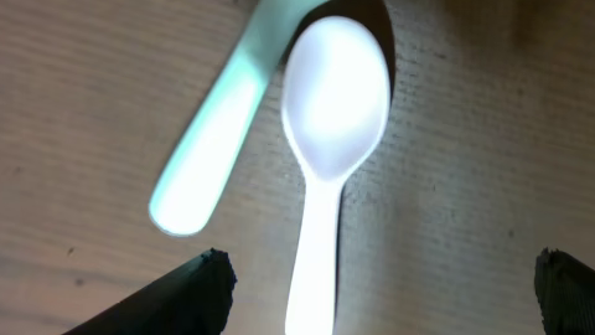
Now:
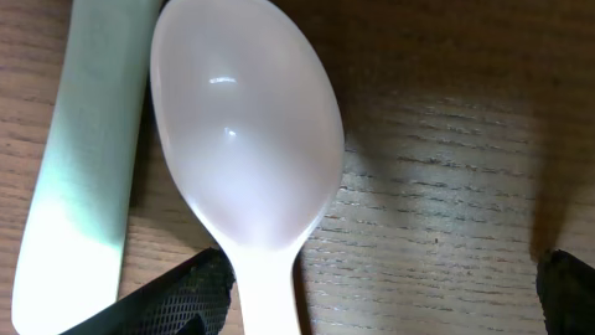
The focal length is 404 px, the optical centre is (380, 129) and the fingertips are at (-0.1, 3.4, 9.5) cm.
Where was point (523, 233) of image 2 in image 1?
[492, 191]
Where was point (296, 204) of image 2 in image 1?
[352, 147]
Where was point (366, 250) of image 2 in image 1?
[387, 188]
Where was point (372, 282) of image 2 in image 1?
[387, 213]
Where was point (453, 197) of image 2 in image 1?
[448, 159]
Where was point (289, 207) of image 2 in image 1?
[345, 151]
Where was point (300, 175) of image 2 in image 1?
[358, 130]
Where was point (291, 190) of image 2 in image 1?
[348, 139]
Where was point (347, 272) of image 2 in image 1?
[373, 203]
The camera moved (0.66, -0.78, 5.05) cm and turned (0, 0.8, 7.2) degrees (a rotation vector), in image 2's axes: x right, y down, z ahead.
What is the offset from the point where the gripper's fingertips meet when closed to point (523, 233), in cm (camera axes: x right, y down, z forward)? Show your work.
In image 1: (492, 191)
Lens distortion: small
Corrected for the turn = (492, 191) rotated by (0, -0.8, -7.2) degrees = (493, 177)
Disparity in y = 177 - 233 = -56 px
Pixels from centre = 177 - 129 = 48 px
Depth = (focal length * move down - pixels from centre * move ahead) / disparity = (404 * (-0.78) - 48 * 5.05) / (-56) = (-315.12 - 242.4) / (-56) = -557.52 / (-56) = 10.0 cm
Right of the camera = (x - centre x) * depth / focal length = (523 - 380) * 10.0 / 404 = 3.5 cm
Down from the camera = (y - centre y) * depth / focal length = (233 - 129) * 10.0 / 404 = 2.6 cm
From the fingertips = (right, down, depth) - fingertips = (3.5, 2.6, 10.0) - (-0.1, 3.4, 9.5) = (3.6, -0.8, 0.5) cm
Between the fingers? maybe
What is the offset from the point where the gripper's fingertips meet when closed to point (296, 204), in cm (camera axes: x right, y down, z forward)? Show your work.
In image 1: (352, 147)
Lens distortion: small
Corrected for the turn = (352, 147) rotated by (0, -0.8, -7.2) degrees = (349, 151)
Disparity in x = 349 - 296 = 53 px
Pixels from centre = 349 - 380 = -31 px
Depth = (focal length * move right - pixels from centre * move ahead) / disparity = (404 * 0.66 - (-31) * 5.05) / 53 = (266.64 - (-156.55)) / 53 = 423.19 / 53 = 8.0 cm
Right of the camera = (x - centre x) * depth / focal length = (296 - 380) * 8.0 / 404 = -1.7 cm
Down from the camera = (y - centre y) * depth / focal length = (204 - 129) * 8.0 / 404 = 1.5 cm
From the fingertips = (right, down, depth) - fingertips = (-1.7, 1.5, 8.0) - (-0.1, 3.4, 9.5) = (-1.6, -1.9, -1.5) cm
Between the fingers? no
